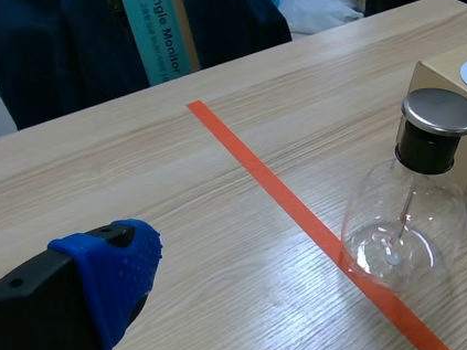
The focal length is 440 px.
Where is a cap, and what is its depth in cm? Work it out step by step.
Location: (438, 115)
Edges: (407, 165), (453, 93)
Size in the image = sqrt((453 - 407)^2 + (165 - 93)^2) = 85 px
Actual size: about 5.5 cm
Distance = focal length * actual size / size in the image = 440 * 5.5 / 85 = 28.5 cm
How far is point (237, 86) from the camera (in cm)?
55.3
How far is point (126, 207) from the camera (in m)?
0.415
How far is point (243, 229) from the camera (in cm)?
40.0
